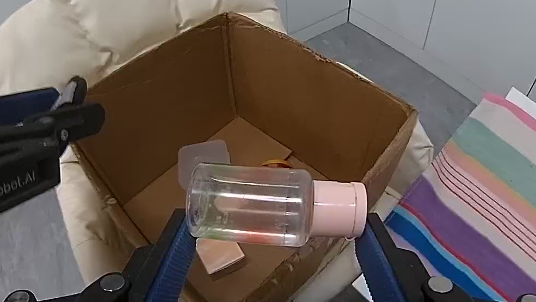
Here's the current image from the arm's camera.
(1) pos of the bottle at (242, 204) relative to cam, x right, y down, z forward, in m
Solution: (-0.010, 0.024, 0.111)
